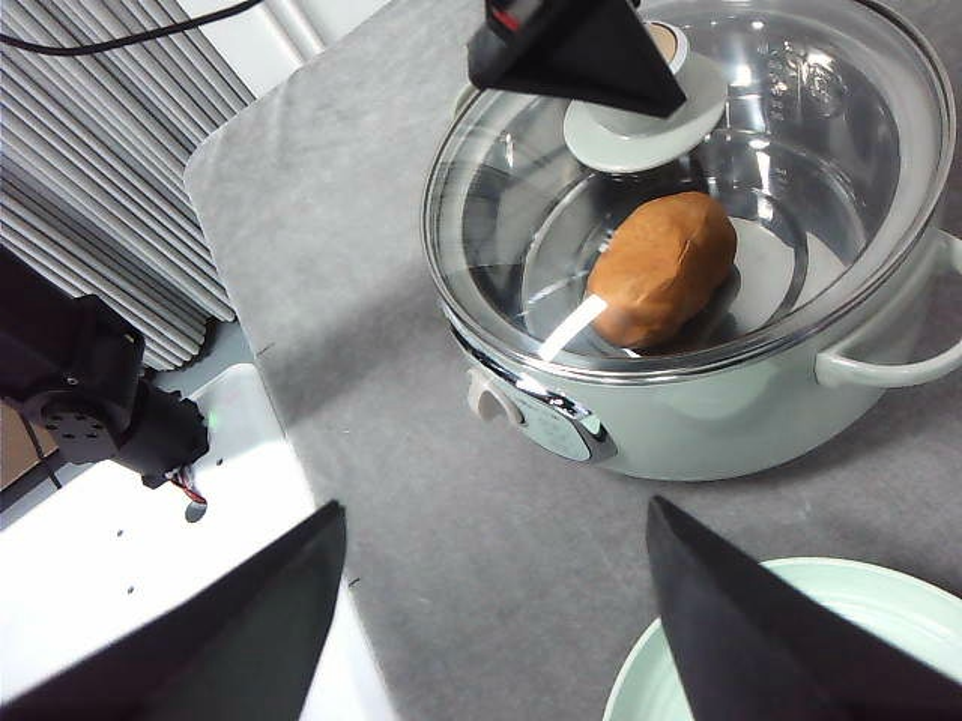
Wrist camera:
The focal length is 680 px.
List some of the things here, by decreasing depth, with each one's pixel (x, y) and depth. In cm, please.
- glass pot lid: [828, 155], 35.2 cm
- brown bread roll: [668, 259], 33.3 cm
- light green plate: [922, 619], 29.8 cm

